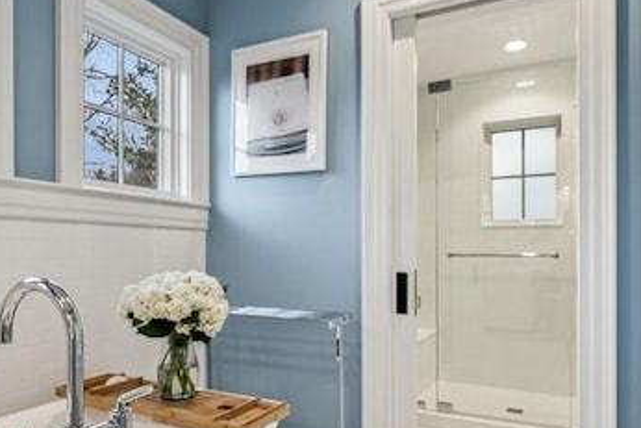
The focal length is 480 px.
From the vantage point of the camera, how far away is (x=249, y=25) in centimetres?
255

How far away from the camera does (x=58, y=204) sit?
73.9 inches

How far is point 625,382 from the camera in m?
1.65

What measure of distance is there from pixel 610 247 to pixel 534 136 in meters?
1.96

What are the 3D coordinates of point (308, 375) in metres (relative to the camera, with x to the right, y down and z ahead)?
(-0.06, 0.79, 2.28)

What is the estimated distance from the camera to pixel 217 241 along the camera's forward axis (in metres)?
2.56

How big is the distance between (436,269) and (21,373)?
272 centimetres

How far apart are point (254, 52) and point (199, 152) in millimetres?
574

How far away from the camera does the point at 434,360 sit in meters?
3.45

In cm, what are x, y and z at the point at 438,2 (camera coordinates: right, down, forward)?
(49, -86, 207)

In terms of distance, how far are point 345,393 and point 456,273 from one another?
173cm

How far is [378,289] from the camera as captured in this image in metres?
2.08

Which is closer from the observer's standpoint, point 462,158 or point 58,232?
point 58,232

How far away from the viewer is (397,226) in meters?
2.11

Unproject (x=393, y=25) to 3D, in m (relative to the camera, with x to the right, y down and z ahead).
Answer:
(0.32, -0.82, 2.19)

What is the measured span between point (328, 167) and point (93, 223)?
1040 millimetres

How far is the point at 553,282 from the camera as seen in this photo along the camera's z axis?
3.27 meters

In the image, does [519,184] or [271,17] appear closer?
[271,17]

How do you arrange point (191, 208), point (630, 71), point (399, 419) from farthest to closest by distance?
point (191, 208) → point (399, 419) → point (630, 71)

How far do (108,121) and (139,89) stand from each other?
0.26m

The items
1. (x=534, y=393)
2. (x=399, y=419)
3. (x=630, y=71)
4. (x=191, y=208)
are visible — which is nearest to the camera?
(x=630, y=71)

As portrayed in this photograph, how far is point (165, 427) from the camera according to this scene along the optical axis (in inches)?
62.1
